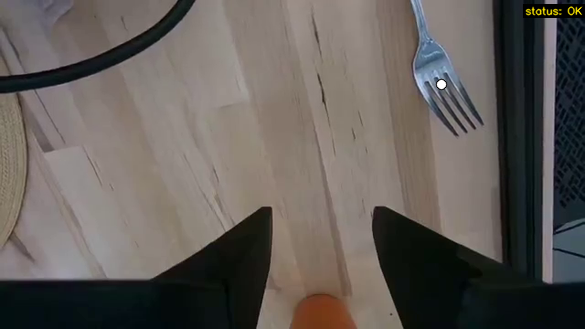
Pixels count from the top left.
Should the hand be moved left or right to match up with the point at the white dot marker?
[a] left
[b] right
[b]
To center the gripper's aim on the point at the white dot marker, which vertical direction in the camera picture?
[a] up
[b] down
[a]
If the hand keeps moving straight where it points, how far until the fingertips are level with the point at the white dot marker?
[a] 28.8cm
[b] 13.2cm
[b]
